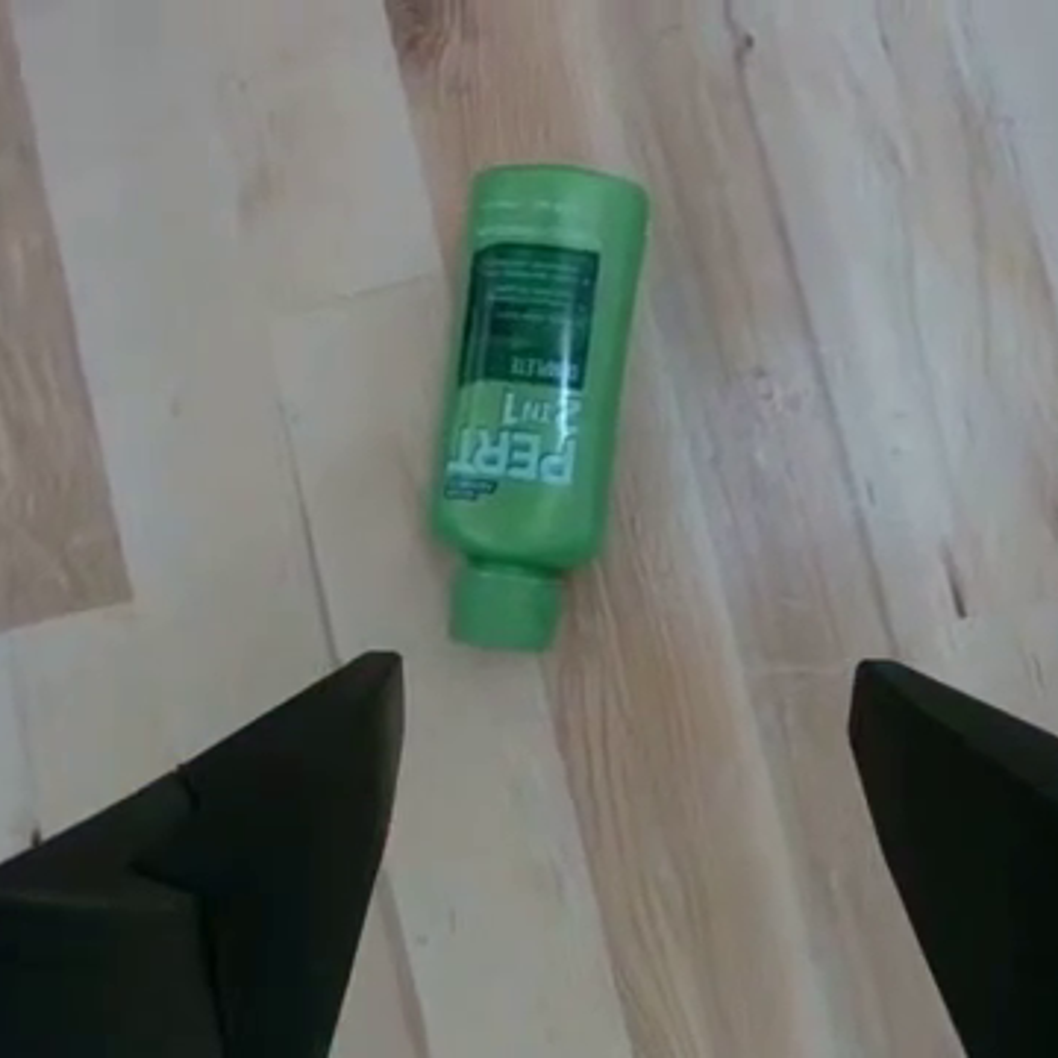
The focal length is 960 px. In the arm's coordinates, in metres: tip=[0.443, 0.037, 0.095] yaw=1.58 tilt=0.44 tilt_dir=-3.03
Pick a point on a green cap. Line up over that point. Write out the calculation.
Green cap: at (509, 601)
Going straight down, the gripper lands at: (612, 656)
Offset right in the image ≈ -0.021 m
Offset up in the image ≈ 0.012 m
Image right, in the arm's axes = (cos(yaw), sin(yaw)) = (cos(1.58), sin(1.58)) = (-0.009, 1.000)
Image up, in the arm's axes = (-sin(yaw), cos(yaw)) = (-1.000, -0.009)
Move = offset right × image right + offset up × image up = -0.021 × (-0.009, 1.000) + 0.012 × (-1.000, -0.009) = (-0.012, -0.021) m
Target = tip + move = (0.443, 0.037) + (-0.012, -0.021) = (0.431, 0.016) m
Distance to move = √((-0.012)² + (-0.021)²) = 0.024 m
Already lined up (within 0.02 m)? 0.024 ≥ 0.02, so no
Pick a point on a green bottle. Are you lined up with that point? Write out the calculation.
Green bottle: at (559, 218)
Going straight down, the gripper lands at: (612, 656)
Offset right in the image ≈ -0.011 m
Offset up in the image ≈ 0.088 m
Image right, in the arm's axes = (cos(yaw), sin(yaw)) = (cos(1.58), sin(1.58)) = (-0.009, 1.000)
Image up, in the arm's axes = (-sin(yaw), cos(yaw)) = (-1.000, -0.009)
Move = offset right × image right + offset up × image up = -0.011 × (-0.009, 1.000) + 0.088 × (-1.000, -0.009) = (-0.088, -0.012) m
Target = tip + move = (0.443, 0.037) + (-0.088, -0.012) = (0.355, 0.025) m
Distance to move = √((-0.088)² + (-0.012)²) = 0.089 m
Lined up (within 0.02 m)? 0.089 ≥ 0.02, so no
